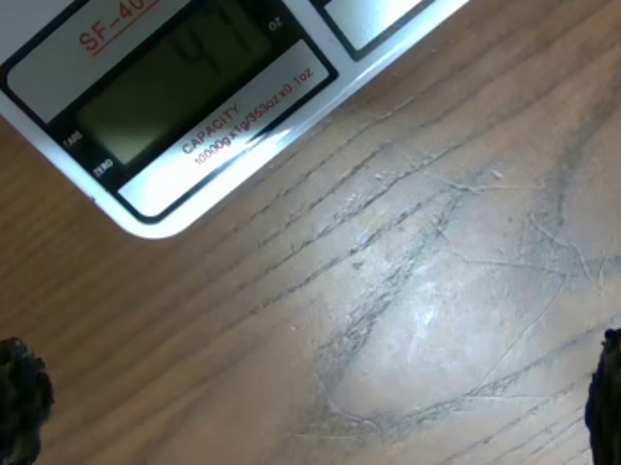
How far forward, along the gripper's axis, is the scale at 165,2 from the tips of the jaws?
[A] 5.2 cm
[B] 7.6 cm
B
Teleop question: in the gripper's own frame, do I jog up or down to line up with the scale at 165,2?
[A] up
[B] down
A
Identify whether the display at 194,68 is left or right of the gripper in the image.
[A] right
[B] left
B
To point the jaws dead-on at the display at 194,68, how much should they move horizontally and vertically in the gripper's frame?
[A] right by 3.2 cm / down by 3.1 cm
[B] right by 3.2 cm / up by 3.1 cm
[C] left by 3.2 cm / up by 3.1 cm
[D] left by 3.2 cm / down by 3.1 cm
C
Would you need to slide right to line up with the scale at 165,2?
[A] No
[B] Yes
A
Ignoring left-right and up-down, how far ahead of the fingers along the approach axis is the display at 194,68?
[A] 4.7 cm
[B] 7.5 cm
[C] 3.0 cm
B
